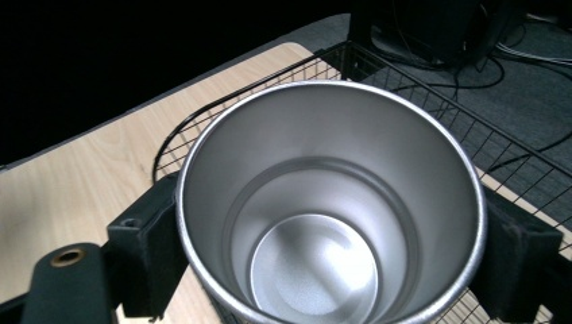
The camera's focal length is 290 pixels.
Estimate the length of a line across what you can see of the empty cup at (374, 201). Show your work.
True size ≈ 6.8 cm
Edge pixels: (176, 201), (484, 201)
Size in the image = 484 - 176 = 308 px
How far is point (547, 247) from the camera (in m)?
0.057
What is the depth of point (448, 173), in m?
0.075
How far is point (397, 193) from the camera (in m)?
0.096
